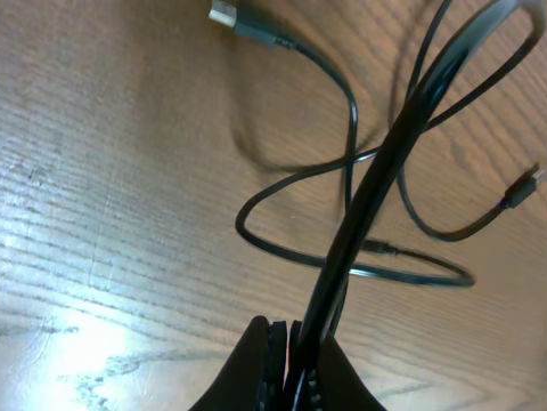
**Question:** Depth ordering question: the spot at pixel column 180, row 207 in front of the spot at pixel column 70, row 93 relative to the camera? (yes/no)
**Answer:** No.

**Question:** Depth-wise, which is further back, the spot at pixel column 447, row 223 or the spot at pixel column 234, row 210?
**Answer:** The spot at pixel column 447, row 223.

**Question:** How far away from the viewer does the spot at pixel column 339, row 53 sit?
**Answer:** ~21.0 centimetres.

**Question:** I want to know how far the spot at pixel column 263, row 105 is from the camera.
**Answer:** ~20.2 centimetres.

